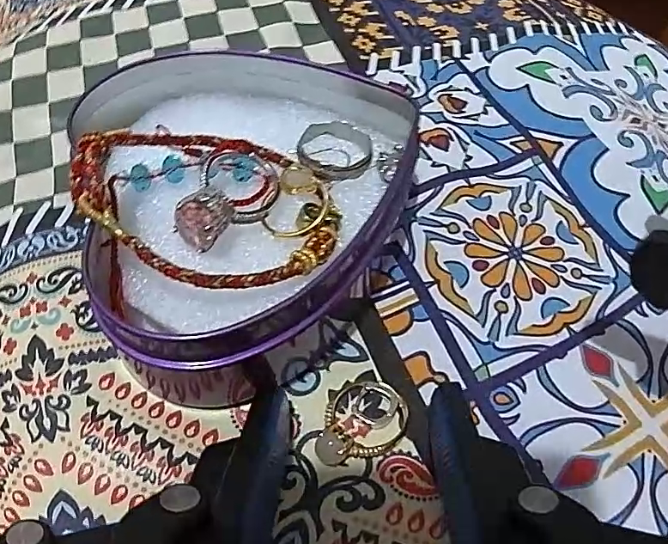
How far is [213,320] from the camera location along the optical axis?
107mm

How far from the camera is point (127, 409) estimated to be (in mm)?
120

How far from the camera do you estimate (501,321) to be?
13.9 cm

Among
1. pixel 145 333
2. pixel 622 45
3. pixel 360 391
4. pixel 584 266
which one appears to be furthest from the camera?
pixel 622 45

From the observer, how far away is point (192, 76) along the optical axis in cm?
15.5

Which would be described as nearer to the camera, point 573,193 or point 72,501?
point 72,501

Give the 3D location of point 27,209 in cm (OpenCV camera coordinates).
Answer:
(-10.1, -2.0, 15.2)

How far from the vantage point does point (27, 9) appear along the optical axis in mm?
282

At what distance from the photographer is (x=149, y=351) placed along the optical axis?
0.338ft

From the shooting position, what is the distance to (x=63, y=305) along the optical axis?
0.439 ft

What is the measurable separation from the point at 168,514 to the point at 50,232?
10.8cm

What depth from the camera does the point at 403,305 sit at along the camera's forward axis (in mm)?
144

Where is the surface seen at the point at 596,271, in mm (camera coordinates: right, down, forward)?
(79, 0, 146)

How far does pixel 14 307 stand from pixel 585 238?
0.175 meters

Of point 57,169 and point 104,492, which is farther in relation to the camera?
point 57,169

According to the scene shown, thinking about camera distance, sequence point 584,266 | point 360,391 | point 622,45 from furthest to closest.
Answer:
point 622,45
point 584,266
point 360,391

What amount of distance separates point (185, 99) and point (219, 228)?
0.173ft

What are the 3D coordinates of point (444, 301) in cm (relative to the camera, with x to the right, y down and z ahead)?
(3.1, 0.8, 14.4)

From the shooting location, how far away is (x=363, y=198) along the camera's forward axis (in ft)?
0.446

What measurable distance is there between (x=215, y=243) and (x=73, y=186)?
0.121 feet

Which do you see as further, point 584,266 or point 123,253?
point 584,266

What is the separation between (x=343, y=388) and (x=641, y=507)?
79mm

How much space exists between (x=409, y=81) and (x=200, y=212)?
0.113 m
